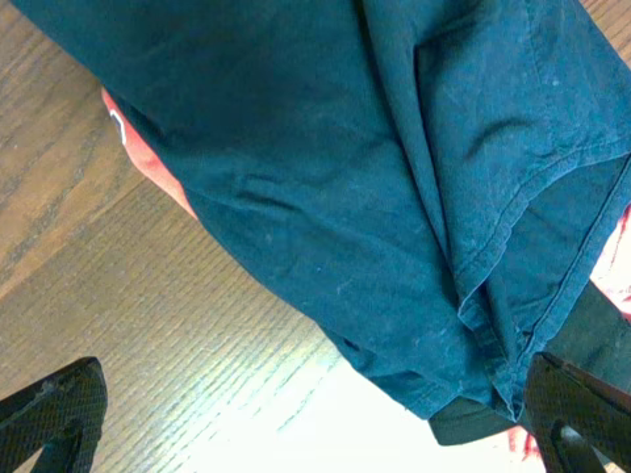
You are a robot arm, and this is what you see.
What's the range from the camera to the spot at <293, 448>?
about 25.5 centimetres

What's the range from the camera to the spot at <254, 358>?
about 25.3 centimetres

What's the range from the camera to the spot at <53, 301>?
about 24.1 centimetres

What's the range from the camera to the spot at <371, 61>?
about 22.4 centimetres

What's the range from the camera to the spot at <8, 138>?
about 23.9 centimetres

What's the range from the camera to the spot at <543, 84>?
about 24.1 centimetres

